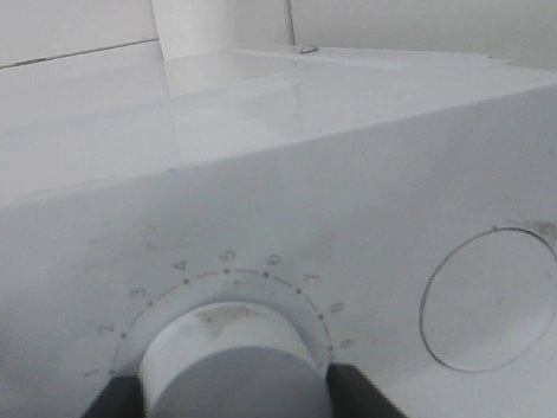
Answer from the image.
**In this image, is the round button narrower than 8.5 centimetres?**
Yep

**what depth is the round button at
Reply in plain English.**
The camera is 13.3 centimetres from the round button.

